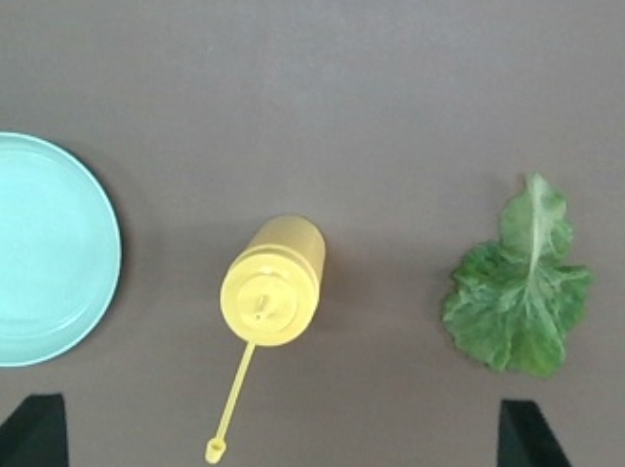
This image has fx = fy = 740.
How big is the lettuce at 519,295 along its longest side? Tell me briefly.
Maybe 15.8 centimeters.
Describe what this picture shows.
A turquoise plate, a yellow squeeze bottle and a green lettuce leaf are on a plain greyish-brown surface, with dark gripper fingers at the bottom corners.
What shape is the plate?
Round, partly out of view
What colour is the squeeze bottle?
The squeeze bottle is yellow.
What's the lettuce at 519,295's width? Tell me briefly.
I'd estimate 10.6 centimeters.
